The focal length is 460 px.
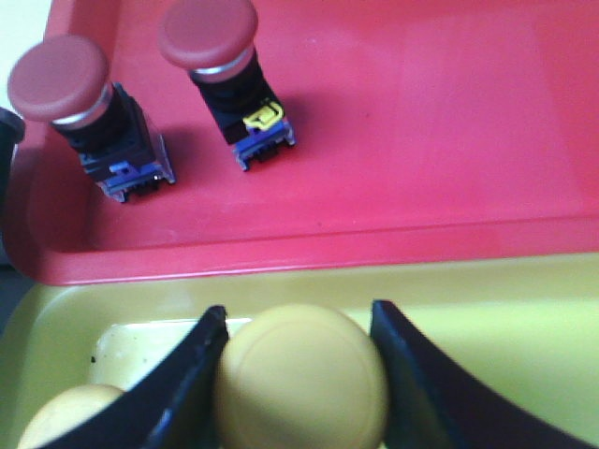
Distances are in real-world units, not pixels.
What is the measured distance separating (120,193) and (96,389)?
0.118m

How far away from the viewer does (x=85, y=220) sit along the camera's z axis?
0.232 meters

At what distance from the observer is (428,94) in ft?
0.792

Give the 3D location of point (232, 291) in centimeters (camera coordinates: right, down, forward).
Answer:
(-2.7, 3.2, 19.3)

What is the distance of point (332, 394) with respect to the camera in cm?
9.3

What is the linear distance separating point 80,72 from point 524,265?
180mm

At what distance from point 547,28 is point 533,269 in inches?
5.76

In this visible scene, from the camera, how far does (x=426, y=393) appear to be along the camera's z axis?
0.075 metres

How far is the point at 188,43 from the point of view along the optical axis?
169 mm

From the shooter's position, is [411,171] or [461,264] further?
[411,171]

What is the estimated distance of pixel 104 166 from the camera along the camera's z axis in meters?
0.204

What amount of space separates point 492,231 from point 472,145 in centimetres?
6.5

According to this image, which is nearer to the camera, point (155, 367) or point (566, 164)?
point (155, 367)

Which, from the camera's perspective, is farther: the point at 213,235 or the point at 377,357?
the point at 213,235

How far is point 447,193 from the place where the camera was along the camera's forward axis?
0.220m

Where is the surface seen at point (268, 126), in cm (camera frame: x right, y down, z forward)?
(-1.2, -3.8, 20.0)

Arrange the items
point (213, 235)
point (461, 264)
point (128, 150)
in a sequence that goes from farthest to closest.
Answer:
1. point (213, 235)
2. point (128, 150)
3. point (461, 264)

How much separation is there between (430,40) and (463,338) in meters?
0.158

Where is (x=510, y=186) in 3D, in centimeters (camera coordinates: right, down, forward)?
(10.1, -1.3, 21.8)

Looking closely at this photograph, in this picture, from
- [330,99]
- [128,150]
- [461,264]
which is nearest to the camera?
[461,264]

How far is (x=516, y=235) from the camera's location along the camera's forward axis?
177mm

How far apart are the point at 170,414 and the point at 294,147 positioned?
0.181m

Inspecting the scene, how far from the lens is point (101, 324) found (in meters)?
0.208
